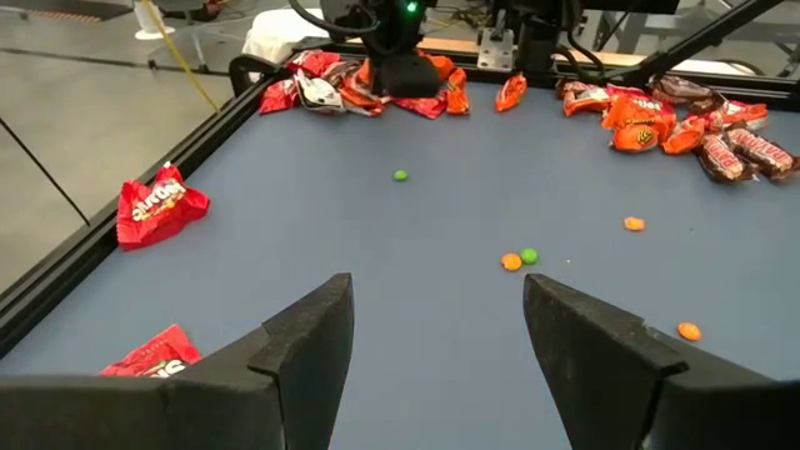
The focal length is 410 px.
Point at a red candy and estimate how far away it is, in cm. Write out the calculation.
Location: (159, 206)
Edges: (148, 187), (170, 236)
Apparent size = √((170 − 148)² + (236 − 187)²) = 54 px
Real size ≈ 4.7 cm
Depth = focal length × real size / apparent size = 410 × 4.7 / 54 = 35.7 cm
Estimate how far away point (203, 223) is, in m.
0.376
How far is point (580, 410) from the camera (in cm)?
7.9
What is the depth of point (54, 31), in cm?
335.5
